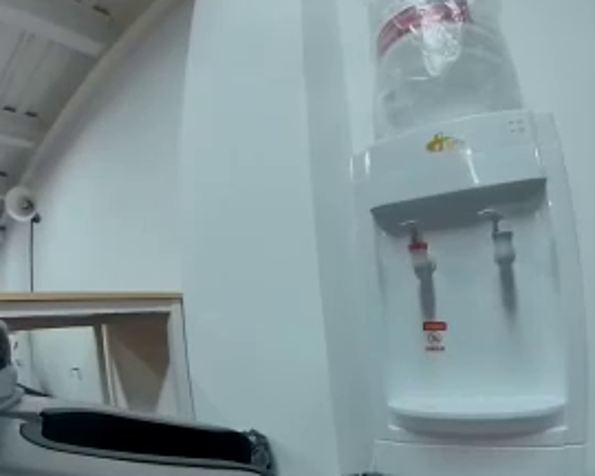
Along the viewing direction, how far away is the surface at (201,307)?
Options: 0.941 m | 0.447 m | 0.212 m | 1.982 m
0.941 m
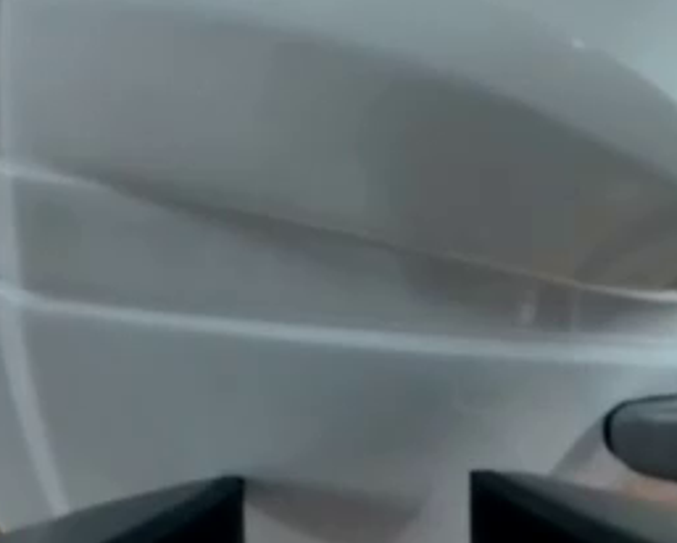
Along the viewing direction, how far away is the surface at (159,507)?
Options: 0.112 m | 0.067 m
0.067 m
